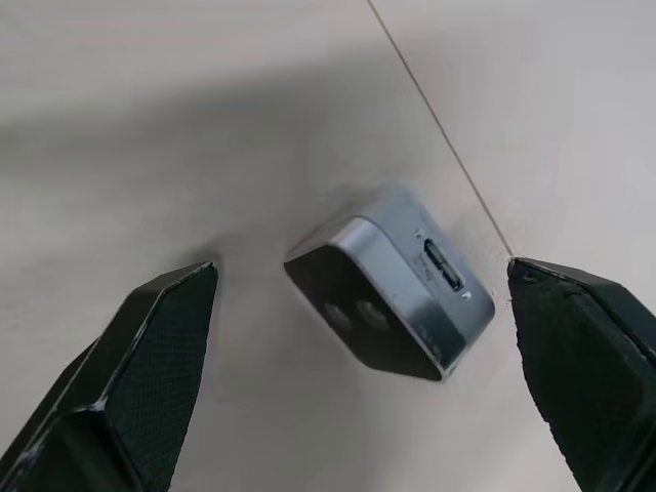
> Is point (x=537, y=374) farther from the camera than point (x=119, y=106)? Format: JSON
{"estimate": false}
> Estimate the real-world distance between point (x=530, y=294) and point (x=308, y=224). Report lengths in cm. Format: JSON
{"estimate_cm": 6.6}
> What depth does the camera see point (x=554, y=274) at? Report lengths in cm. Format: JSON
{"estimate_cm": 8.1}
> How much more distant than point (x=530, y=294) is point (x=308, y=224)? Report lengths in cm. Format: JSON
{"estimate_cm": 3.9}
